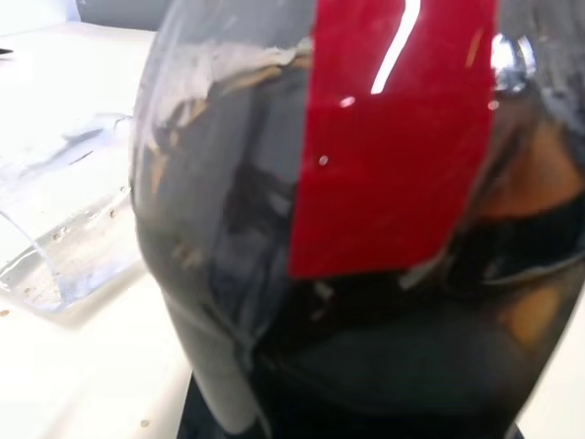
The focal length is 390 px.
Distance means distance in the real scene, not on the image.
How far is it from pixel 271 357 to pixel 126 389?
0.097m

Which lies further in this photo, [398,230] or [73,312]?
[73,312]

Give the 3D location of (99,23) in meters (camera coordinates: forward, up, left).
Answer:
(0.837, 0.424, 0.416)

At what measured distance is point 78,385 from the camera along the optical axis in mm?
148

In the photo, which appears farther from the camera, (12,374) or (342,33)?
(12,374)

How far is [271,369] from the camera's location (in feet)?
0.261

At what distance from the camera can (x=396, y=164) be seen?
10.3 cm

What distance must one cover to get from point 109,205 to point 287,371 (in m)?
0.192

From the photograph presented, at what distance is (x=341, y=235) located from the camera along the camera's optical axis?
0.296 feet

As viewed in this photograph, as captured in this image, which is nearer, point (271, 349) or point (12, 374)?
point (271, 349)

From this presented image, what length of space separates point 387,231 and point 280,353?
39mm

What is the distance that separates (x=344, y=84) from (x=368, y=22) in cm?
2.0

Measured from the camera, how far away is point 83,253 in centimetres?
20.4

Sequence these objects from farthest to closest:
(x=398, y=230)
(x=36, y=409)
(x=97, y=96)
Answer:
1. (x=97, y=96)
2. (x=36, y=409)
3. (x=398, y=230)

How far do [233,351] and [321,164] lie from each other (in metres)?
0.049

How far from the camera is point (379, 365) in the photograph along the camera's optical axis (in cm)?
8.0

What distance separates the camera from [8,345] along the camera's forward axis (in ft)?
0.527

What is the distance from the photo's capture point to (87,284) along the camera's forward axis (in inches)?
7.37

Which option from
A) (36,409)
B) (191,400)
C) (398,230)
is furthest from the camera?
(36,409)

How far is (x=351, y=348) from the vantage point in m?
0.080

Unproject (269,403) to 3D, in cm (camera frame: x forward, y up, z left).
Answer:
(7.9, -3.8, 0.5)

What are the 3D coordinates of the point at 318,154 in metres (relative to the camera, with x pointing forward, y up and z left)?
(0.099, 0.016, -0.007)

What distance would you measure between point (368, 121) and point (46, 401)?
0.495 feet
